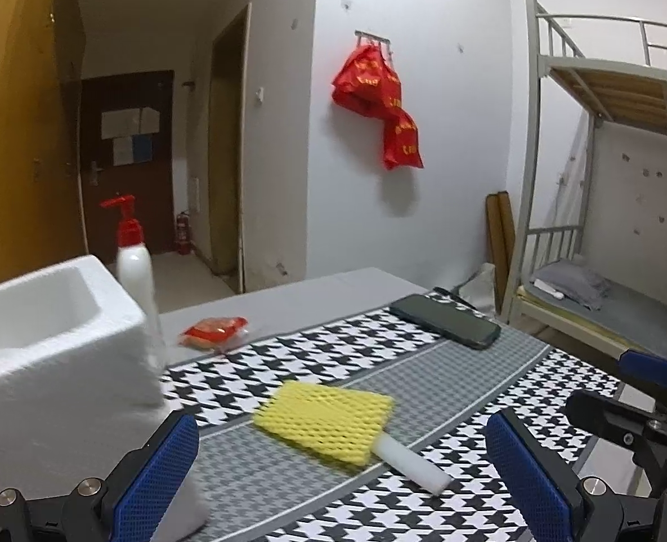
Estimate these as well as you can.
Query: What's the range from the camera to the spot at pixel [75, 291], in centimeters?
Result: Around 21.4 cm.
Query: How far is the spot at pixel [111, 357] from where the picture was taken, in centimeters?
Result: 12.5 cm or so.
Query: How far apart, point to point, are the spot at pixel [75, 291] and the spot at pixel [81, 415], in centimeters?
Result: 14.1 cm or so.
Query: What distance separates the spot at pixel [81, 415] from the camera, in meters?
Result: Looks like 0.115 m.
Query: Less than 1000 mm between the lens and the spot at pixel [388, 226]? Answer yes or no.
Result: no
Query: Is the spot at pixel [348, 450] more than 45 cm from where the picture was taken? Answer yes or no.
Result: no
